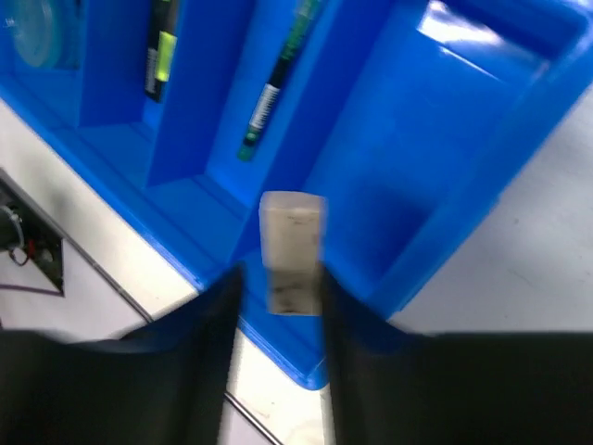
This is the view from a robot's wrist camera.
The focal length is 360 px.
<question>Advance the TCP 0.055 meters along its approach direction: would it remain short of the bright blue tray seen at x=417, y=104? Return a boolean.</question>
<answer>True</answer>
<question>how far the white eraser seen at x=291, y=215 from gripper fingers
Round it.</question>
<answer>0.03 meters</answer>
<question>For this frame, decide whether the end effector is aligned with the bright blue tray to within 0.04 meters. Return a boolean.</question>
<answer>False</answer>
